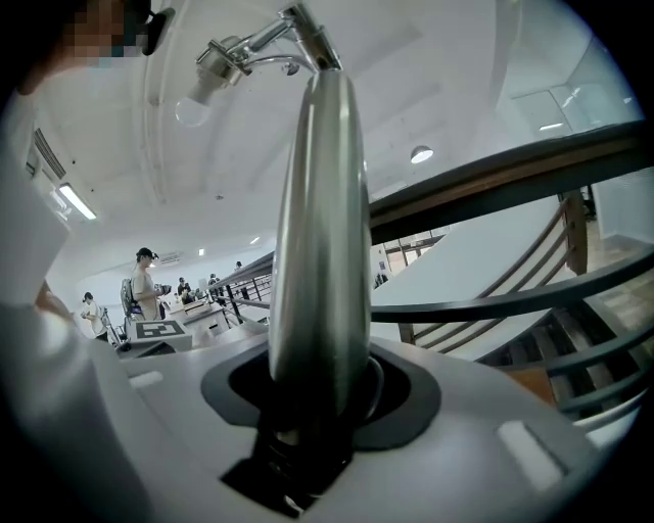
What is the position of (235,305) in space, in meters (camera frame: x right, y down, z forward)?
(-0.922, 0.468, 1.422)

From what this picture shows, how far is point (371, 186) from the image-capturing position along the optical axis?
544.7 centimetres

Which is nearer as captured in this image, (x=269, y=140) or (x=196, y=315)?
(x=196, y=315)

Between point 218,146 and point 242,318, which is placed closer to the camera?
point 242,318

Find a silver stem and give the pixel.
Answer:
[319, 235]

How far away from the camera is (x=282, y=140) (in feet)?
9.217

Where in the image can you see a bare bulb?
(194, 107)

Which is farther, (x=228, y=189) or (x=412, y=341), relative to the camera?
(x=228, y=189)

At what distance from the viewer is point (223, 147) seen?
235.1 centimetres

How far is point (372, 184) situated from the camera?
5.323 meters

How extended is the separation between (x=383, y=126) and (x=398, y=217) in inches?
164.57

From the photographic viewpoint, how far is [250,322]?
0.748 metres

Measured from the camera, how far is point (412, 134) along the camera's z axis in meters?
2.999

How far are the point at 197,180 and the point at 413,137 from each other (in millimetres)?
5499

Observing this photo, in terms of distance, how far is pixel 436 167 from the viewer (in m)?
4.090

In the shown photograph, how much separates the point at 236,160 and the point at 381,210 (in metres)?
3.987

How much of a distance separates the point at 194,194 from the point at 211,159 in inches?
50.39

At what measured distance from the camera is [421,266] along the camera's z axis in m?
1.514

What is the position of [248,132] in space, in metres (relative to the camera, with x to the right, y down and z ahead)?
(-1.477, -2.471, 2.289)
